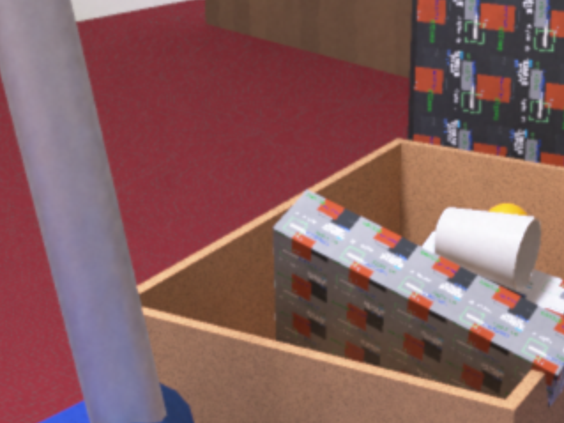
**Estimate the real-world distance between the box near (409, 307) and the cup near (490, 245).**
approx 30.1 cm

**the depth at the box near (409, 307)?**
Around 106.6 cm.

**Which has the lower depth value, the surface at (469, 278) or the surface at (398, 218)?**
Going with the surface at (469, 278).

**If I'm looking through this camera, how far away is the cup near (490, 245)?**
I'd say 133.9 cm.

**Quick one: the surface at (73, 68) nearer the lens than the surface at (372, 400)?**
yes

